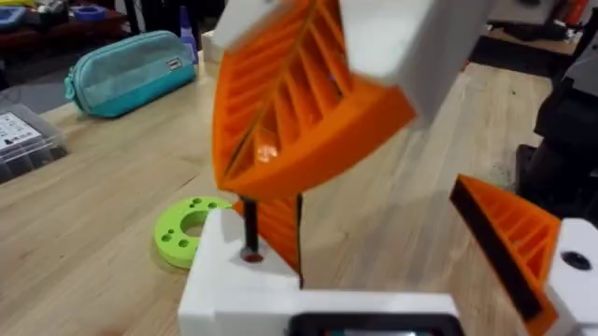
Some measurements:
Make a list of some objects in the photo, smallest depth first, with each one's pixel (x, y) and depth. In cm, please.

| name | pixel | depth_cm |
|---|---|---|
| lime green ring | [177, 248] | 33.1 |
| clear plastic box | [28, 143] | 43.1 |
| teal pencil case | [112, 80] | 54.7 |
| purple bottle | [187, 36] | 72.1 |

